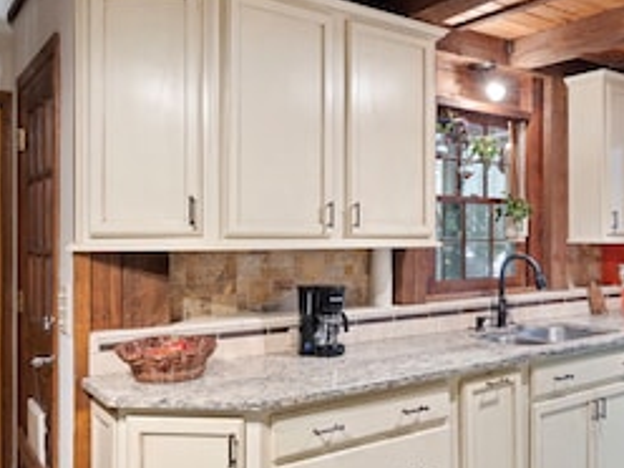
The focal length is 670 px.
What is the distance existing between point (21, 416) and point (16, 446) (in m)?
0.18

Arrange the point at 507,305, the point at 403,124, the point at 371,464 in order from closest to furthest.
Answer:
the point at 371,464 → the point at 403,124 → the point at 507,305

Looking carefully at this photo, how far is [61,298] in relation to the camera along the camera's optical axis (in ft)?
8.27

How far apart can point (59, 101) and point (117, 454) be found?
1207 mm

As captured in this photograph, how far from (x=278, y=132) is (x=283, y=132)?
0.8 inches

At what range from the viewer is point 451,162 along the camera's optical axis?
347cm

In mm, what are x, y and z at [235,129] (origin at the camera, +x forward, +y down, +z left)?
(2420, -364, 244)

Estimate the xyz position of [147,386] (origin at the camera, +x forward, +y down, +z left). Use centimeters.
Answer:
(227, 48, 50)

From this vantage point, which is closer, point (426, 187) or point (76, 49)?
point (76, 49)

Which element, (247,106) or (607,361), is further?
(607,361)

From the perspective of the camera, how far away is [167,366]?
7.46 feet

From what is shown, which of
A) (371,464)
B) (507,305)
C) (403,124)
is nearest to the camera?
(371,464)

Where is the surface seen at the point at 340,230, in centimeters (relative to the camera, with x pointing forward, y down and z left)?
(267, -2, -13)

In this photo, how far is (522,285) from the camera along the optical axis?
3.68 m

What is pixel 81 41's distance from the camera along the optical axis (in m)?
2.29

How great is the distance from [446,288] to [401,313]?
1.32 feet

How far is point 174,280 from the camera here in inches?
109

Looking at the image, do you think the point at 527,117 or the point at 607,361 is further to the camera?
the point at 527,117

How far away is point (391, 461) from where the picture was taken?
2327 millimetres

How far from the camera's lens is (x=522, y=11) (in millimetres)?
3038

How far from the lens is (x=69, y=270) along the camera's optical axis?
8.01 ft

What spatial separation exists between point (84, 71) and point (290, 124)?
694 millimetres

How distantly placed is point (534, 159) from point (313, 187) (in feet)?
5.66
